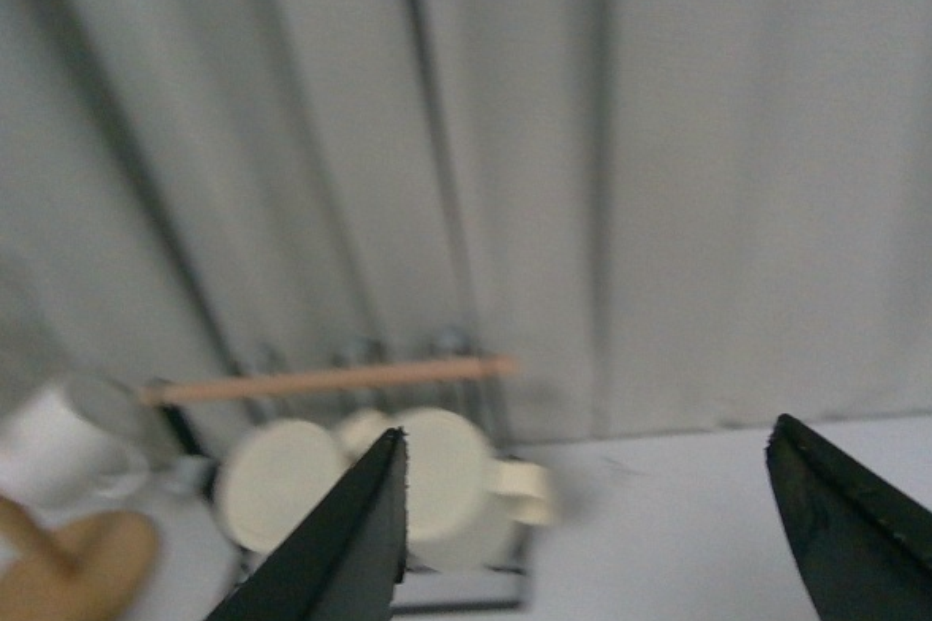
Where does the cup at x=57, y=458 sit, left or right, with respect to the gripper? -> left
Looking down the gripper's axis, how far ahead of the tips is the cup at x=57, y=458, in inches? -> That'd be 8.8 in.
